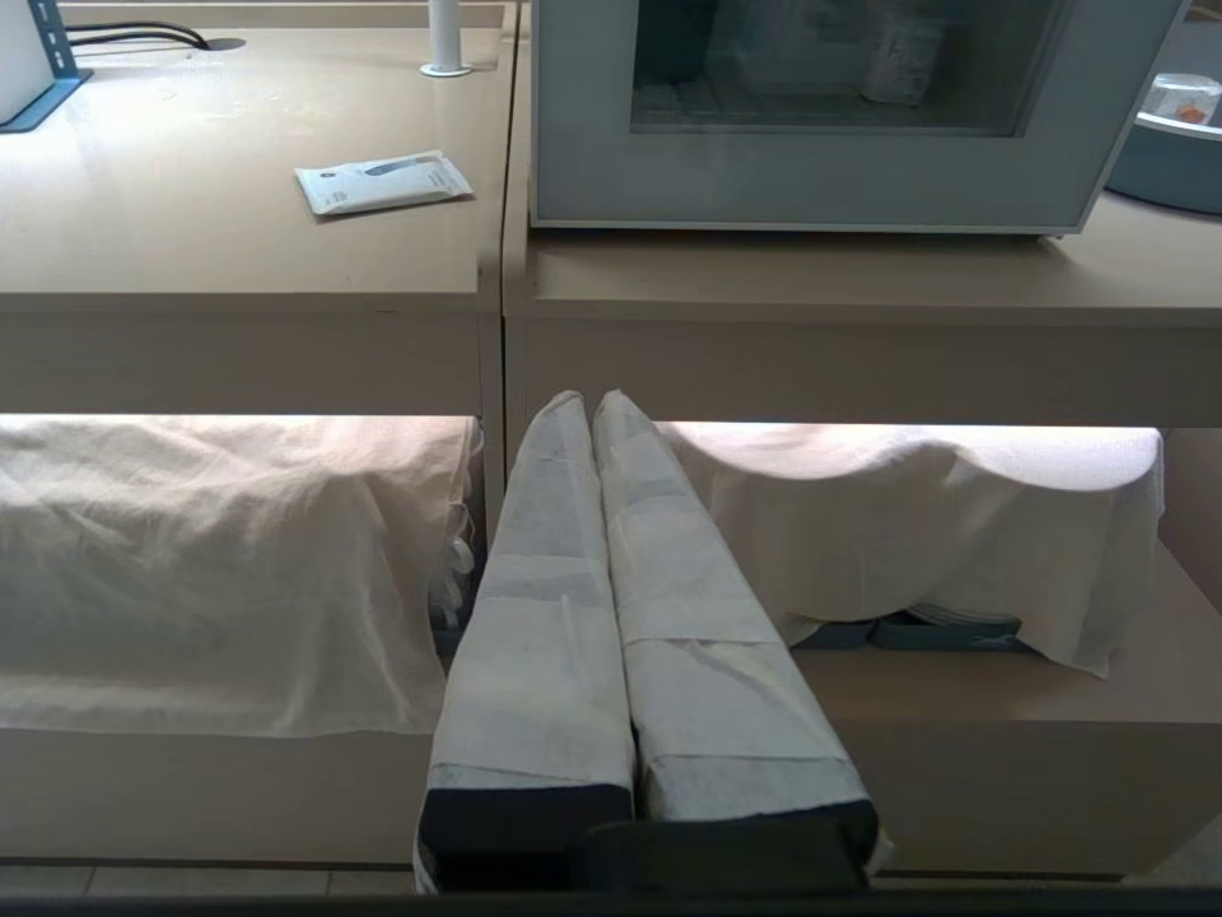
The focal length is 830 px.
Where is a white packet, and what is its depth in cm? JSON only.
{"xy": [407, 180], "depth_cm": 64.2}
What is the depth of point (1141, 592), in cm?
85.0
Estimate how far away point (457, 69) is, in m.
0.883
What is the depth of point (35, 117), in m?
0.774
